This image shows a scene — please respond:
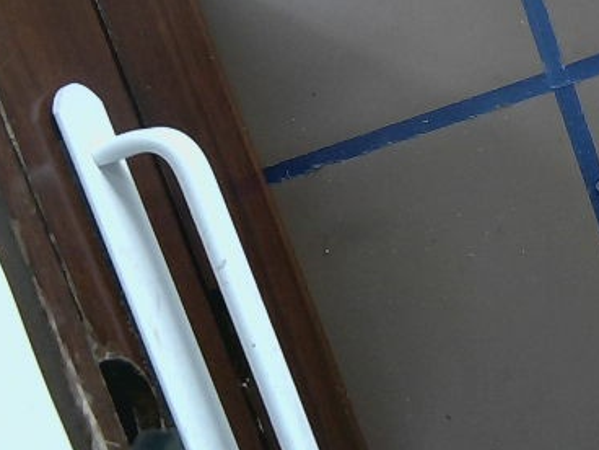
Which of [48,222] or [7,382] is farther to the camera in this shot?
[48,222]

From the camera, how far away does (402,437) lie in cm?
40.8

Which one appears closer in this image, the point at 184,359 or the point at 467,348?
the point at 184,359

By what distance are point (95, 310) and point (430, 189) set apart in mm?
204

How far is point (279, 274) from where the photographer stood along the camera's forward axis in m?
0.372

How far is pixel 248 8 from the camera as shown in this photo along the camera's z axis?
387 millimetres

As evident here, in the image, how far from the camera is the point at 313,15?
37.9 centimetres

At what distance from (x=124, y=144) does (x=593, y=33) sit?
0.758ft

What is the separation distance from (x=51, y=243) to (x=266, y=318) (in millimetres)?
70

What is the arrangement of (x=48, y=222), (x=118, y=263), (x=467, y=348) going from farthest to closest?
(x=467, y=348)
(x=118, y=263)
(x=48, y=222)

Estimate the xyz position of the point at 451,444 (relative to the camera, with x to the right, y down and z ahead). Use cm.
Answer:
(8.0, 11.5, 40.2)

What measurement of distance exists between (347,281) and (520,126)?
12.0 cm

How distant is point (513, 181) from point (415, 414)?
5.27 inches

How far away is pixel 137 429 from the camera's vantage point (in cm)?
23.5

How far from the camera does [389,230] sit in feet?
1.278

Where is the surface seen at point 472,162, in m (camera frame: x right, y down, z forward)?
(0.086, -0.031, 0.372)

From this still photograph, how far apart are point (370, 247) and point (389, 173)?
40 millimetres

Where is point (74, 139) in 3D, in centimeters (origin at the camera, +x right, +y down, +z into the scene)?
(-6.8, -2.6, 23.3)

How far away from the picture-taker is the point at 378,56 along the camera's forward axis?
374mm

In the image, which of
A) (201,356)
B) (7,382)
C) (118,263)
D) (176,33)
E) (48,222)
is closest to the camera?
(7,382)

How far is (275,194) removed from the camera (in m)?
0.402

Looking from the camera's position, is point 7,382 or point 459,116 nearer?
point 7,382

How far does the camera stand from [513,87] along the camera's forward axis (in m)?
0.360
